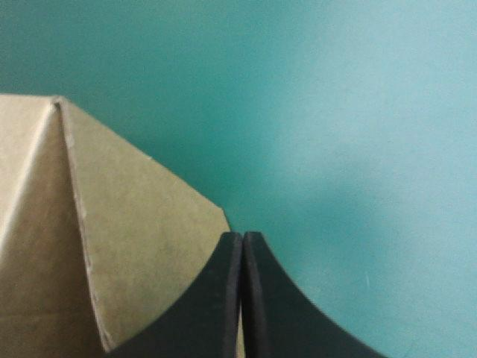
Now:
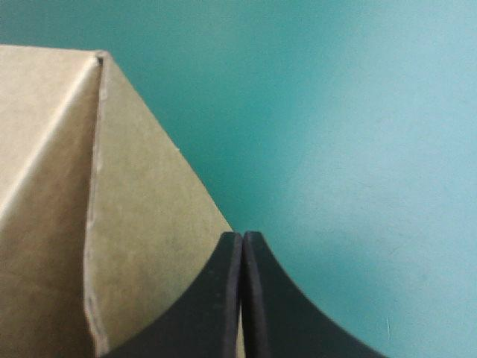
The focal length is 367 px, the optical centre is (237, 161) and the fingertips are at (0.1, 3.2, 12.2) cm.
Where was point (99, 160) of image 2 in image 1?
[82, 207]
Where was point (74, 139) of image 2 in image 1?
[46, 184]
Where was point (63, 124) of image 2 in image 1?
[34, 175]
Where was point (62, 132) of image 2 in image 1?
[34, 182]
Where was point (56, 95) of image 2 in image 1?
[21, 147]
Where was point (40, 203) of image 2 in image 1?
[25, 249]
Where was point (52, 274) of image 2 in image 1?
[49, 302]
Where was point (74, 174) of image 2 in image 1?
[53, 214]
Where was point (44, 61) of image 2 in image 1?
[4, 111]
